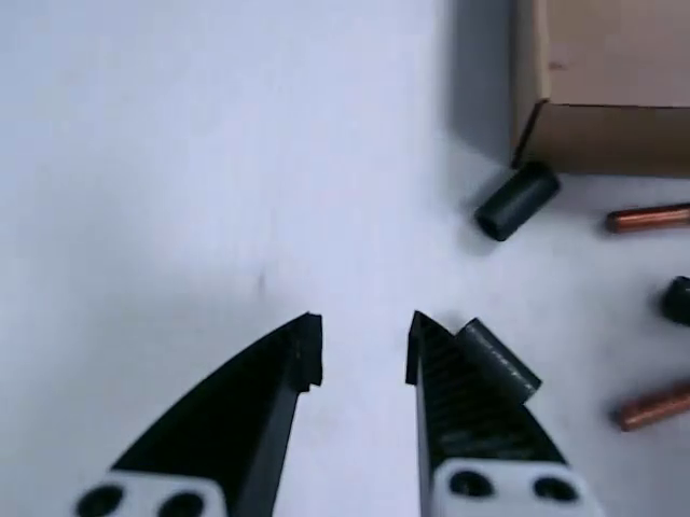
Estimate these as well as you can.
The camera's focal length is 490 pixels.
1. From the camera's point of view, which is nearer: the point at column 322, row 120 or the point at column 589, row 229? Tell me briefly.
The point at column 589, row 229, it seems.
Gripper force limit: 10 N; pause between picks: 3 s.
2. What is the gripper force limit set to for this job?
10 N
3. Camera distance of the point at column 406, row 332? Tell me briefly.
Its depth is about 20.6 centimetres.
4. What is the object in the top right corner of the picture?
It is a brown cardboard box.
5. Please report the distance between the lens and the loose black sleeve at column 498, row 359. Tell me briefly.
18.2 centimetres, roughly.
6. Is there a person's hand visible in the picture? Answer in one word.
No
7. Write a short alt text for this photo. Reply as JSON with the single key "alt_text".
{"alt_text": "A black two-fingered gripper above a pale surface with small dark cylinders, copper-coloured rods and a box."}
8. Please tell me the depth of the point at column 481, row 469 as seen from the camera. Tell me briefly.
I'd say 7.8 centimetres.
